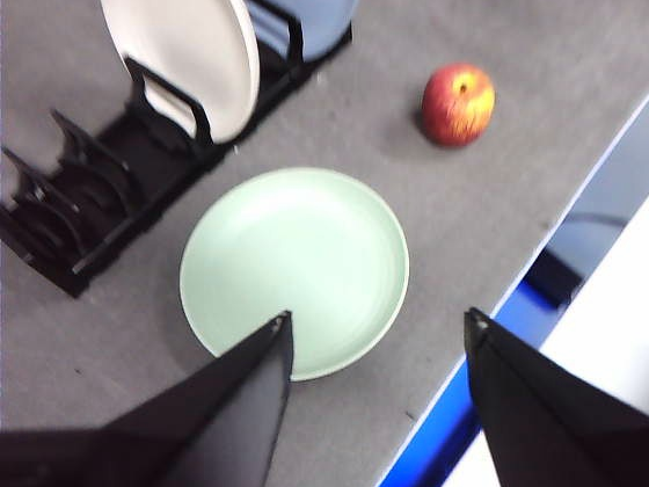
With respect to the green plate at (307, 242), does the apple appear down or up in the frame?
up
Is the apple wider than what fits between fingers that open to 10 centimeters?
no
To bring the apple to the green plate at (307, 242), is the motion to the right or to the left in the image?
left
